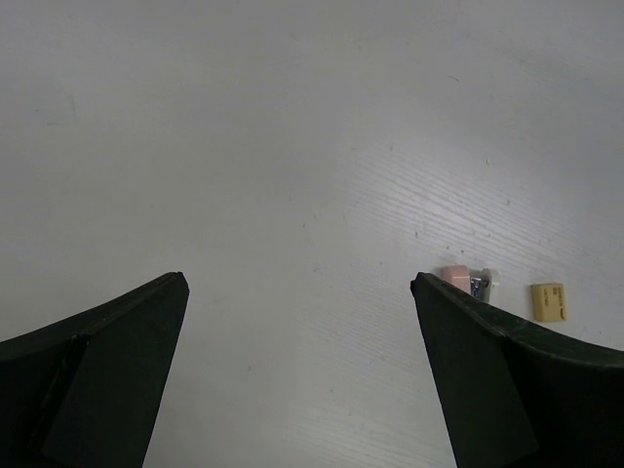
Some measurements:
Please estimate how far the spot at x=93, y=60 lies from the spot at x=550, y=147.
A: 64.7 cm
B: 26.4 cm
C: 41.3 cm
C
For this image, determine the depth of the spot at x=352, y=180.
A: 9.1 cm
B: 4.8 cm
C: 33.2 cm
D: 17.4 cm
C
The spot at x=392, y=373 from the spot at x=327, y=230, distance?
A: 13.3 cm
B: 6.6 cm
A
